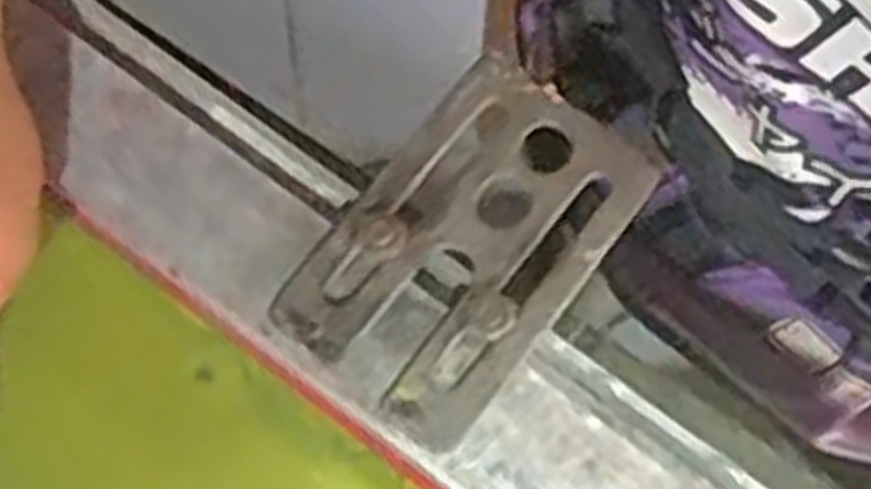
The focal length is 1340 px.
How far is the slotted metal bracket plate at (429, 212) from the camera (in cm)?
29.8
